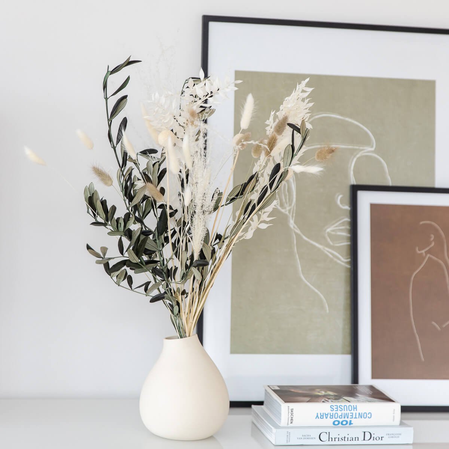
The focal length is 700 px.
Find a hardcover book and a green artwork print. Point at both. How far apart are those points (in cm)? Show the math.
Hardcover book: pixel (330, 432), depth ≈ 110.6 cm
Green artwork print: pixel (318, 226), depth ≈ 132.8 cm
Difference in the image plane ≈ 32.7 cm
Depth difference = 132.8 − 110.6 = 22.2 cm
Distance = √(difference in the image plane² + depth difference²) = √(32.7² + 22.2²) = 39.5 cm
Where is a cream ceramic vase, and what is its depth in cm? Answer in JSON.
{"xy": [183, 392], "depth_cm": 109.7}
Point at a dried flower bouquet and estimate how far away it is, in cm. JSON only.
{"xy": [188, 192], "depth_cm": 105.5}
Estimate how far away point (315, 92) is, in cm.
133.2
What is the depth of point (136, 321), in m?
1.306
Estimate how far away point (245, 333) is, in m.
1.300
